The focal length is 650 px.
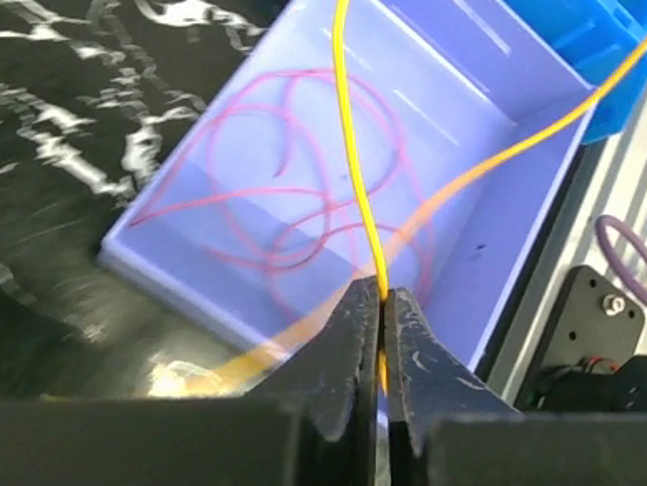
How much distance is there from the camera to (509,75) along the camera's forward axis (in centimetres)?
38.5

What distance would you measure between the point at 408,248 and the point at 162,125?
0.496 feet

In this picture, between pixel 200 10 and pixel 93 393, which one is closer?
pixel 93 393

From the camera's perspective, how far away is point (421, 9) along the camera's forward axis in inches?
14.84

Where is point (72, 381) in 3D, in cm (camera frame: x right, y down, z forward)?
(-11.3, 6.3, 31.1)

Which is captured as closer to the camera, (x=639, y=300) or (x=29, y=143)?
(x=29, y=143)

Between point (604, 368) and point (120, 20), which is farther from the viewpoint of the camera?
point (604, 368)

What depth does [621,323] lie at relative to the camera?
425mm

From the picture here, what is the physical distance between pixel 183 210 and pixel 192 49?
0.088m

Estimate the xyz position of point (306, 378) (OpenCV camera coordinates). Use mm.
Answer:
(-2, 18, 89)

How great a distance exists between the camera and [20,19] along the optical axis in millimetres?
322

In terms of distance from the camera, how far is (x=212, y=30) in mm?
355

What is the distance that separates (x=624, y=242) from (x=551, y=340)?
105 millimetres

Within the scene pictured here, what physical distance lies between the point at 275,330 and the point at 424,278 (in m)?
0.095

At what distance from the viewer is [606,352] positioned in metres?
0.418

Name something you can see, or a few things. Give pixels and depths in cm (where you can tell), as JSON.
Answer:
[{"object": "yellow cable", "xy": [340, 60]}, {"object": "tray", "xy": [518, 235], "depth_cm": 33.3}]

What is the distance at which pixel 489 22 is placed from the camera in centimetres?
35.5

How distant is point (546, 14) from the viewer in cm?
34.0
